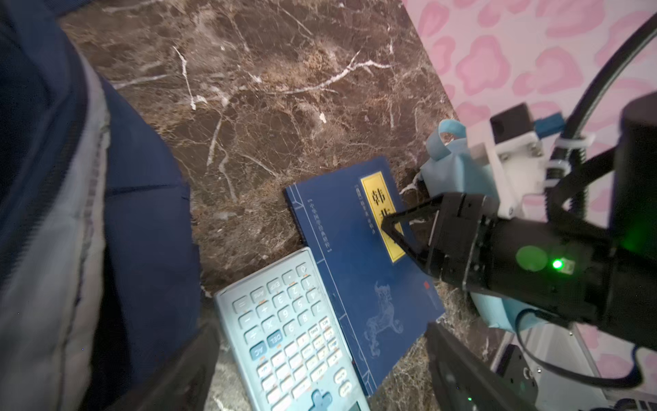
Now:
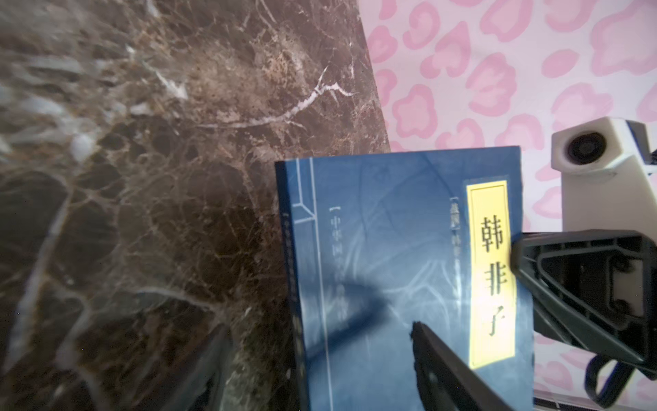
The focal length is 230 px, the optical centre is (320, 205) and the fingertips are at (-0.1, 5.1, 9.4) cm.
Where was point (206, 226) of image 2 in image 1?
[271, 137]
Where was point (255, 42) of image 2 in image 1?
[298, 49]
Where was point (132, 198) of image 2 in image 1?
[240, 121]
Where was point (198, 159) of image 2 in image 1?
[266, 108]
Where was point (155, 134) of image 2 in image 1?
[248, 97]
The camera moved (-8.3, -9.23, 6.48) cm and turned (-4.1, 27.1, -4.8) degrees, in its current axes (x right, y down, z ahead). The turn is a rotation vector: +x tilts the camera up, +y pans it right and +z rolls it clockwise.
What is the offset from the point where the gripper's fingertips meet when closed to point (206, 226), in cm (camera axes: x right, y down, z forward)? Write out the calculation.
In image 1: (271, 137)
Lens distortion: small, but non-square pixels can throw off triangulation
Estimated depth ≈ 10.8 cm
Right of the camera = (x − centre x) × depth ÷ focal length = (206 − 320) × 10.8 ÷ 230 = -5.4 cm
Down from the camera = (y − centre y) × depth ÷ focal length = (226 − 205) × 10.8 ÷ 230 = 1.0 cm
From the fingertips = (right, down, depth) − fingertips = (-5.4, 1.0, 10.8) − (-0.1, 5.1, 9.4) = (-5.3, -4.1, 1.4) cm
Between the fingers? no
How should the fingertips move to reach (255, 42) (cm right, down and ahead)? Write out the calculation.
In image 1: (298, 49)
Lens distortion: small
Corrected for the turn = (298, 49) rotated by (4.1, -27.1, 4.8) degrees = (186, -13)
Parallax in x = 186 − 255 = -69 px
Pixels from centre = 186 − 320 = -134 px
Depth = (focal length × move right − pixels from centre × move ahead) ÷ parallax = (230 × (-8.3) − (-134) × 6.48) ÷ (-69) = (-1909 − (-868.32)) ÷ (-69) = -1040.68 ÷ (-69) = 15.1 cm
Right of the camera ≈ -4.3 cm
Down from the camera ≈ -10.0 cm
From the fingertips = (right, down, depth) − fingertips = (-4.3, -10.0, 15.1) − (-0.1, 5.1, 9.4) = (-4.2, -15.1, 5.7) cm
Between the fingers? no
